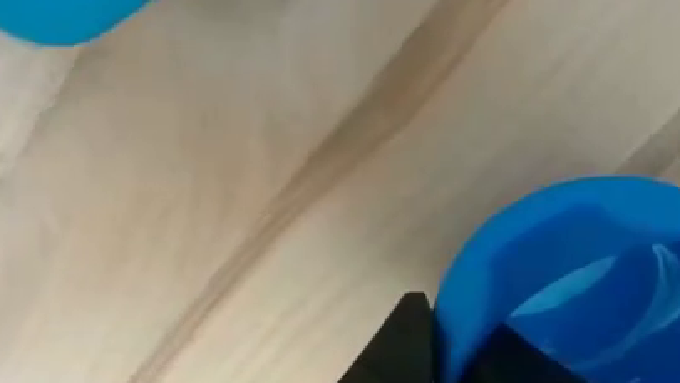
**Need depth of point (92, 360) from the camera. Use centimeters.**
Roughly 13.0 cm

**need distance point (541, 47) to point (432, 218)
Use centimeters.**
Roughly 3.8 cm

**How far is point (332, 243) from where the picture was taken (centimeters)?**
Roughly 11.3 cm

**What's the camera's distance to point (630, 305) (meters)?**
Roughly 0.110 m

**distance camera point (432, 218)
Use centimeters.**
Roughly 10.8 cm

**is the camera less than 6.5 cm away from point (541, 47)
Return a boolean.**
False

